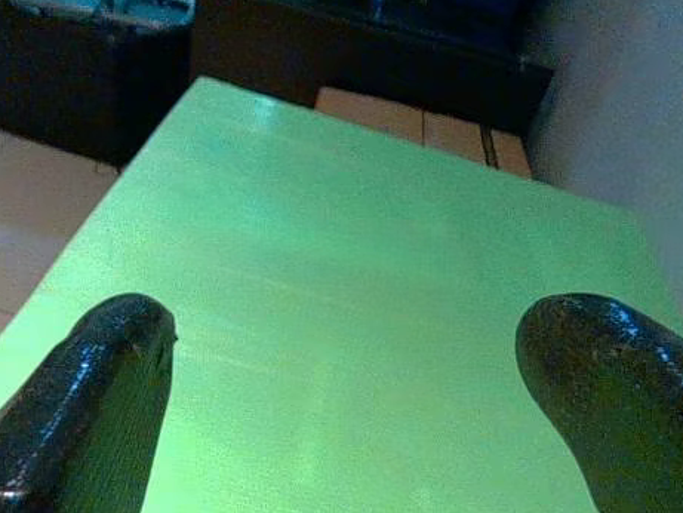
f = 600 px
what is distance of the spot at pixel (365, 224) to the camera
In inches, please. 18.1
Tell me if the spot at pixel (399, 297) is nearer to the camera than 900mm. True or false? True.
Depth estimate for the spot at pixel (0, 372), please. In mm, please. 280
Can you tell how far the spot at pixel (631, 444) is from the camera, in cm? 7.8
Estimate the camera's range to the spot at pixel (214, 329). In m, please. 0.337
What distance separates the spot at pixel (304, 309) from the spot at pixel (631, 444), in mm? 298
